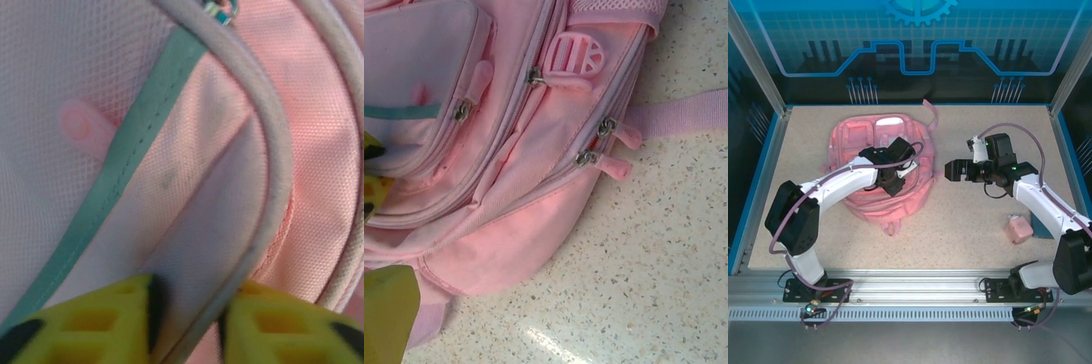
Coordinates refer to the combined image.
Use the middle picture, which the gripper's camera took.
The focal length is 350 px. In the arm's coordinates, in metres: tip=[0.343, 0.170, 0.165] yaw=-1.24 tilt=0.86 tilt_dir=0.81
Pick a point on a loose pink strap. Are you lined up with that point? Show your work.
Loose pink strap: pixel (721, 108)
Going straight down, the gripper lands at: (696, 263)
Offset right in the image ~ 0.026 m
Offset up in the image ~ 0.100 m
Image right, in the arm's axes = (cos(yaw), sin(yaw)) = (cos(-1.24), sin(-1.24)) = (0.325, -0.946)
Image up, in the arm's axes = (-sin(yaw), cos(yaw)) = (0.946, 0.325)
Move = offset right * image right + offset up * image up = 0.026 * (0.325, -0.946) + 0.100 * (0.946, 0.325) = (0.103, 0.008) m
Target = tip + move = (0.343, 0.170) + (0.103, 0.008) = (0.446, 0.178) m
Distance to move = sqrt(0.103**2 + 0.008**2) = 0.103 m
Lined up (within 0.02 m)? 0.103 >= 0.02, so no
